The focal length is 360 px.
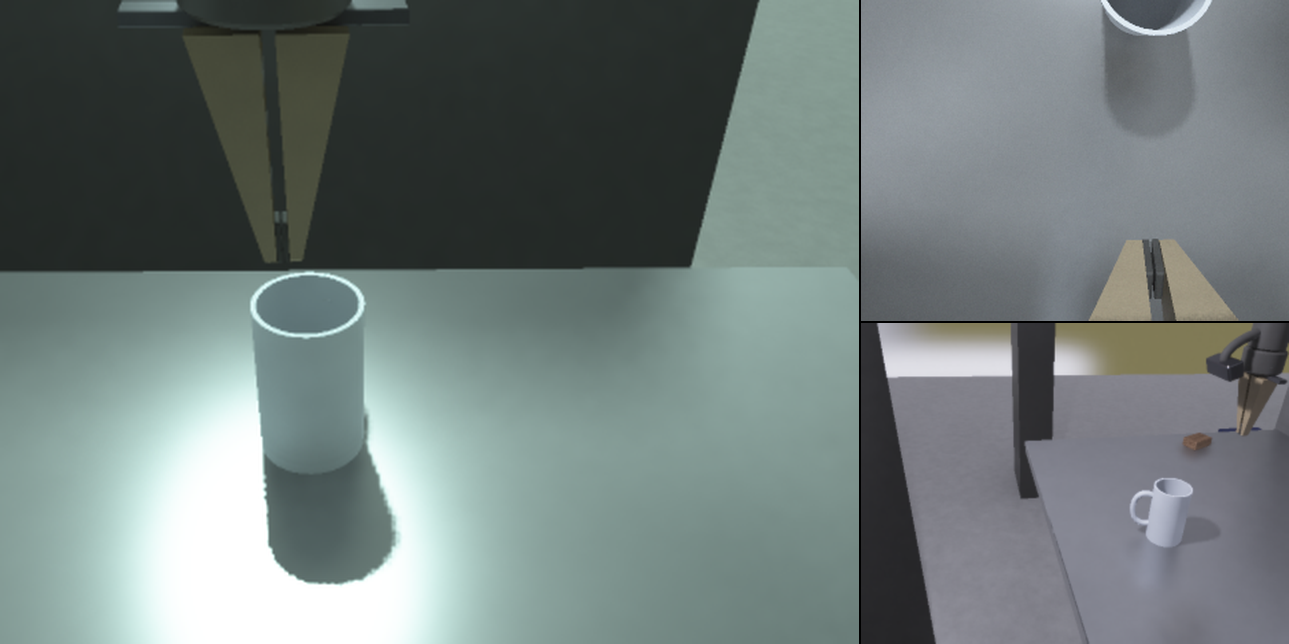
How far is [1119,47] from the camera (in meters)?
0.289

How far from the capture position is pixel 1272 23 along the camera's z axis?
26.5cm

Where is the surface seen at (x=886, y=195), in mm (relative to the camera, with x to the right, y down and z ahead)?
(-213, 38, 366)

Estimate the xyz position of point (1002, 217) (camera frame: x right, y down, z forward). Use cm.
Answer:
(-7.4, 5.7, 35.7)

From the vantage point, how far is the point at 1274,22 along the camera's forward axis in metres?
0.264

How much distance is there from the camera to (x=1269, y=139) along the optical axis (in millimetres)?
300

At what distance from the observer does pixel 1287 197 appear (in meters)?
0.317

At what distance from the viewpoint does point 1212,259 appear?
349 mm

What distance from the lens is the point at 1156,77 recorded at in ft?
0.966

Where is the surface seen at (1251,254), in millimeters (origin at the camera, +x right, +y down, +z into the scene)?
(188, 102, 343)

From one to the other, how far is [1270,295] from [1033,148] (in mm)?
320

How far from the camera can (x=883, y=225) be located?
0.381 m

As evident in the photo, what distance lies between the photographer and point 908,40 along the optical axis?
30.5 cm
